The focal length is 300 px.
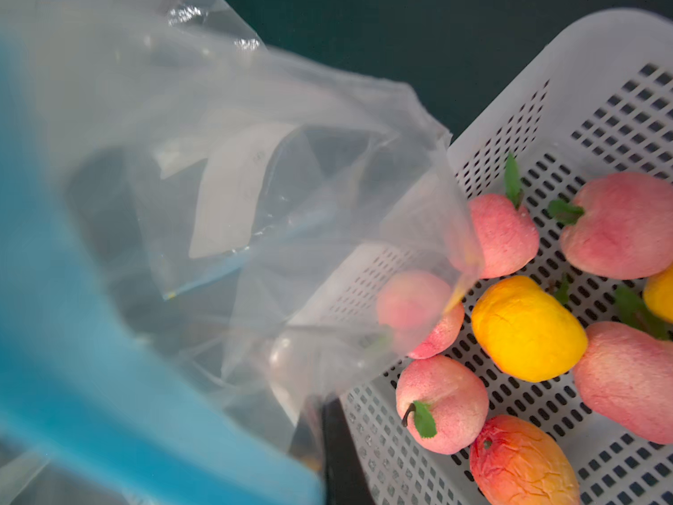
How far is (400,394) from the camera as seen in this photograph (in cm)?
26.5

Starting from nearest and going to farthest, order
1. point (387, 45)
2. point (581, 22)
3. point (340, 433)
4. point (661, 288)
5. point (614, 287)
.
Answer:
point (340, 433)
point (581, 22)
point (661, 288)
point (614, 287)
point (387, 45)

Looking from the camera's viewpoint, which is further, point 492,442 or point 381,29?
point 381,29

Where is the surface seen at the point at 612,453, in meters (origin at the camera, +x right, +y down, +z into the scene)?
(0.220, 0.150, 0.261)

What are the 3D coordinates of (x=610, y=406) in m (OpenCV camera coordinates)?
(0.191, 0.100, 0.226)

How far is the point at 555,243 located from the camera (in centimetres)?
28.5

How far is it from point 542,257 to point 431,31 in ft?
0.82

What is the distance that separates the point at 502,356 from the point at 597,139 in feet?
0.60

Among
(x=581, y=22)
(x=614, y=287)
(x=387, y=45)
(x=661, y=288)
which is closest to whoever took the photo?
(x=581, y=22)

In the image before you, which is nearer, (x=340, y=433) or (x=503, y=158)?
(x=340, y=433)

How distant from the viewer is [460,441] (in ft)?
0.78

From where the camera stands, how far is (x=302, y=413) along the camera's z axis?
84 millimetres

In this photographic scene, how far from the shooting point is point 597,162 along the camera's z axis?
0.886 feet

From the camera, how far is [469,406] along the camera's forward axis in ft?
0.79

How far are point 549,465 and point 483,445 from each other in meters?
0.04

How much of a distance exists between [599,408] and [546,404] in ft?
0.18

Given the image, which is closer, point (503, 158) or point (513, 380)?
point (503, 158)

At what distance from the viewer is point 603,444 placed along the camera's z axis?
0.876 feet

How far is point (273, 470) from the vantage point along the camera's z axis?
0.227ft

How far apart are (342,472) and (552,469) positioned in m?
0.24

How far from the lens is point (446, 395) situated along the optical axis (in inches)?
9.61

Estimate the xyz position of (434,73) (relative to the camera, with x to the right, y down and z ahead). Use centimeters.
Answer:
(10.5, -18.3, 32.9)

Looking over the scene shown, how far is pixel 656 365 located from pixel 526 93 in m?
0.18
